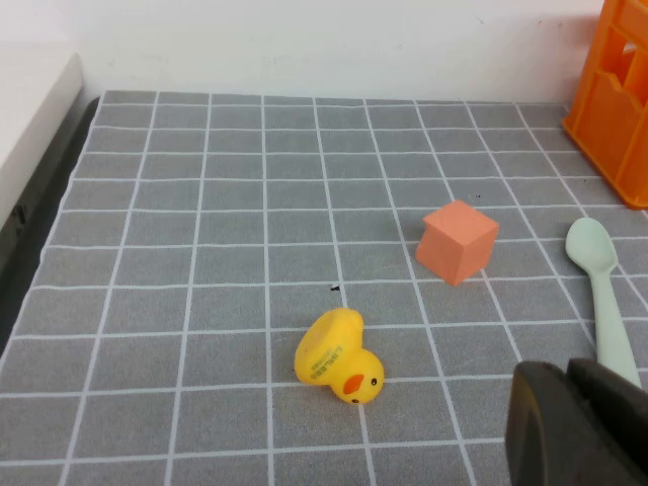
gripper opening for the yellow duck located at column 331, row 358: 0.048 m
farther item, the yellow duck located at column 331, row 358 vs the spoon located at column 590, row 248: the spoon
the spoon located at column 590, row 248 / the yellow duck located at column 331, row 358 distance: 0.251 m
